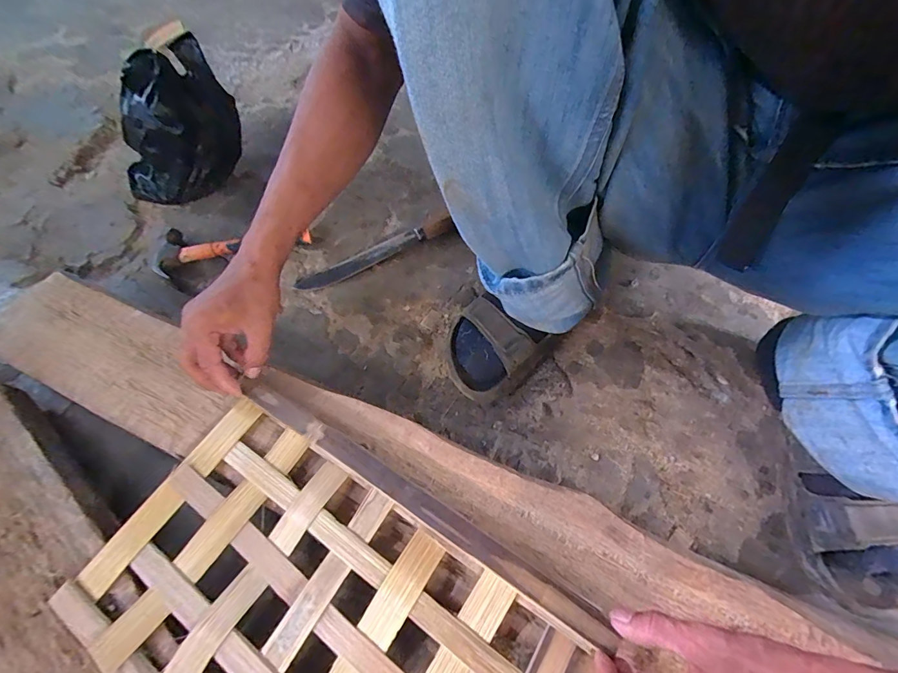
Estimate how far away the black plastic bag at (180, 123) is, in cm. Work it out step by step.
Endpoints: (170, 21), (192, 201)
True size ~ 28.1 cm
Size in the image = sqrt((192 - 170)**2 + (201 - 21)**2) = 181 px
Focal length ~ 410 px
Distance = focal length * true size / size in the image = 410 * 28.1 / 181 = 63.7 cm
